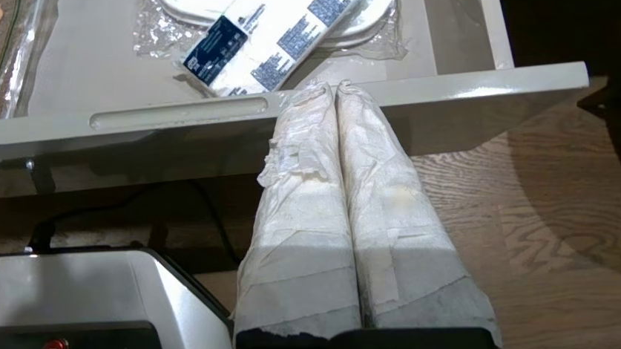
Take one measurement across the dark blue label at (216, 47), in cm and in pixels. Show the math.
Real size ≈ 6.4 cm
Edges: (195, 74), (235, 25)
Apparent size = √((235 − 195)² + (74 − 25)²) = 63 px
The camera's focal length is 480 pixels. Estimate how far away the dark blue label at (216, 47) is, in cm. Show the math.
Distance = focal length × real size ÷ apparent size = 480 × 6.4 ÷ 63 = 48.8 cm
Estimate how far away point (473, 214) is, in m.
0.833
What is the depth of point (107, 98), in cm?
52.8
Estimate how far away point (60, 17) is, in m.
0.549
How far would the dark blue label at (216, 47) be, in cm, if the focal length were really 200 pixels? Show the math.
Distance = focal length × real size ÷ apparent size = 200 × 6.4 ÷ 63 = 20.3 cm
